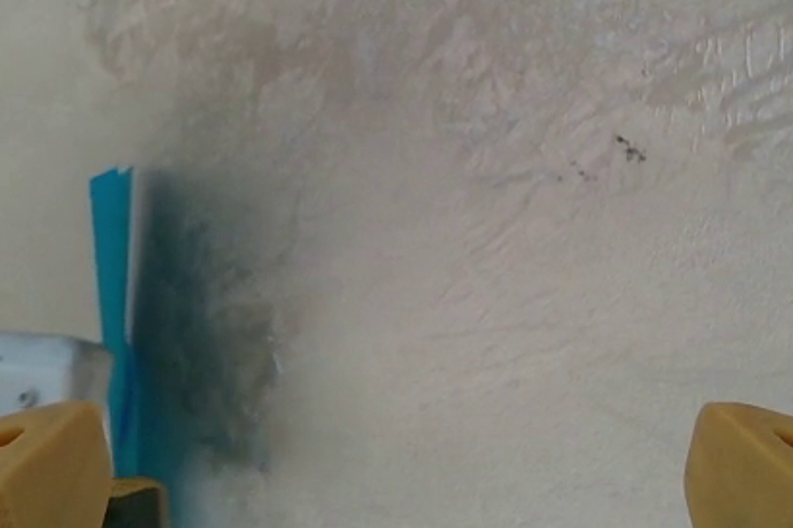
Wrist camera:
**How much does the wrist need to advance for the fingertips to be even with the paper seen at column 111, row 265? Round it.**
Approximately 25 centimetres

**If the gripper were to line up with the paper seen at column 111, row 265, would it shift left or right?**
Left

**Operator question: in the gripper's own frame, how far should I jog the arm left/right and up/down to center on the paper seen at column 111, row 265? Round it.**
Left by 15 centimetres / down by 15 centimetres

